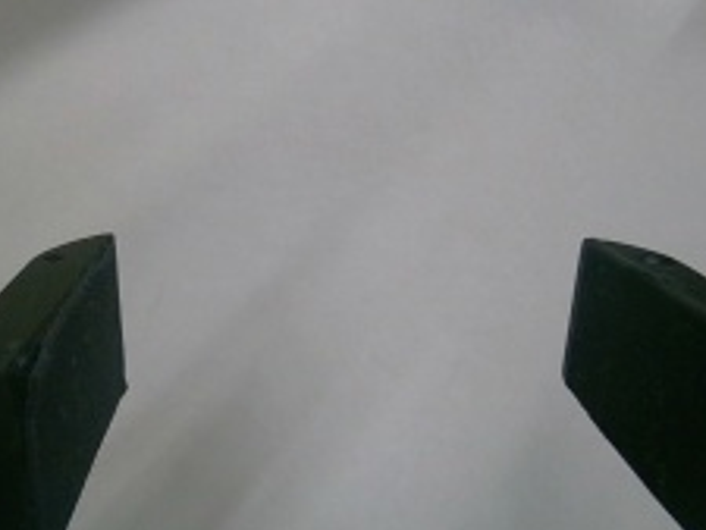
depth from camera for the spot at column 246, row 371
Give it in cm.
I'd say 15.8 cm.
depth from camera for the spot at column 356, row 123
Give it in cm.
I'd say 20.8 cm.
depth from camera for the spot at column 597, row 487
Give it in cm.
I'd say 16.7 cm.
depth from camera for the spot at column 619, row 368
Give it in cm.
I'd say 9.4 cm.
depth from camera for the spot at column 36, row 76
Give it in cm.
I'd say 18.6 cm.
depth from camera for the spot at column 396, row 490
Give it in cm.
I'd say 15.3 cm.
